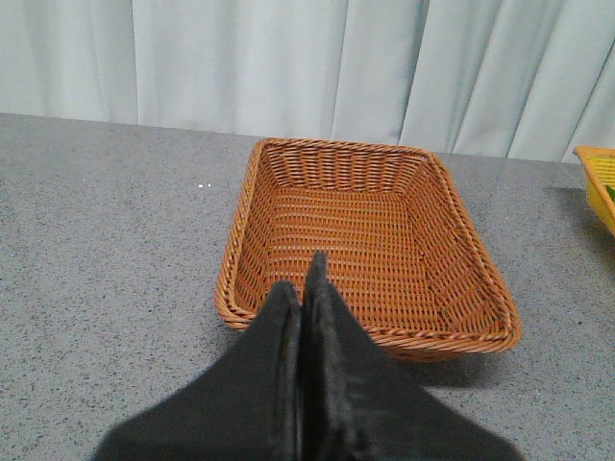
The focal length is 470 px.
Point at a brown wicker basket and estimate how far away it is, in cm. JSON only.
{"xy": [413, 271], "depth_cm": 50.1}
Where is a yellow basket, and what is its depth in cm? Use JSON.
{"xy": [597, 158], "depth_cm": 65.1}
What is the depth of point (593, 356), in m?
0.440
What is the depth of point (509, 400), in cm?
39.2
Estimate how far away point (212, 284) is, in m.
0.476
